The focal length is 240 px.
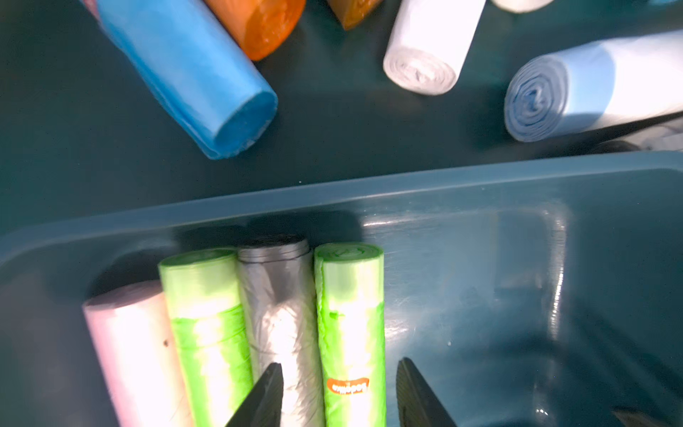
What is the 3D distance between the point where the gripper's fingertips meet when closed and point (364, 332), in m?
0.043

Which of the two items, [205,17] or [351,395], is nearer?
[205,17]

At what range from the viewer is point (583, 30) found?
16.2 centimetres

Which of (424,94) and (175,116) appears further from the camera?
(424,94)

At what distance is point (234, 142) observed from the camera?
0.434 feet

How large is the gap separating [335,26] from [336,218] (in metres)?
0.111

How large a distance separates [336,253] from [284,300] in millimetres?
38

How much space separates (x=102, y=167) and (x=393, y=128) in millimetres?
184

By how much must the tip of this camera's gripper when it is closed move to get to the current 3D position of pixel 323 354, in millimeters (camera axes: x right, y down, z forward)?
(-8, 18, 43)

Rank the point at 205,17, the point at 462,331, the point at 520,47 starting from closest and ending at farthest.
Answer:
the point at 205,17
the point at 520,47
the point at 462,331

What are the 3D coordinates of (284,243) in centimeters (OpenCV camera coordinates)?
(-2.9, 0.8, 13.1)

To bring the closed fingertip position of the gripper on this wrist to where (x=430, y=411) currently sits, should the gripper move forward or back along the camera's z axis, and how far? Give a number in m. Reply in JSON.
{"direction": "back", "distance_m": 0.028}

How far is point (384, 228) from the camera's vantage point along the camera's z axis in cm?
16.8

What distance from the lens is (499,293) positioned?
0.624 ft

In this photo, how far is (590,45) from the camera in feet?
0.435

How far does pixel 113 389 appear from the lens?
0.429 ft

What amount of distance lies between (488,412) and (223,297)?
24.4 centimetres

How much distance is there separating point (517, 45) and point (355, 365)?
219 mm

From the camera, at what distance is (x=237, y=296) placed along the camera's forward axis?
5.36 inches

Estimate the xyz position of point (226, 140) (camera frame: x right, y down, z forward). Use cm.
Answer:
(-5.8, -4.3, 12.5)

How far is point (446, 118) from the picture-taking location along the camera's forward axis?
16.3 centimetres

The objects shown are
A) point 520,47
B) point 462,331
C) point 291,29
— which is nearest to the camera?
point 291,29

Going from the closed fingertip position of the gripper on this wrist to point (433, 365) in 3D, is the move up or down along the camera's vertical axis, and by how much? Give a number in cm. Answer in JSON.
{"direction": "down", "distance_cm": 5.5}

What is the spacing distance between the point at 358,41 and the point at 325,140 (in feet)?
0.196

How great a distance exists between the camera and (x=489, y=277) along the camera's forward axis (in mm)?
186

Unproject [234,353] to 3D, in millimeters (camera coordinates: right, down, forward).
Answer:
(-59, 68, 138)
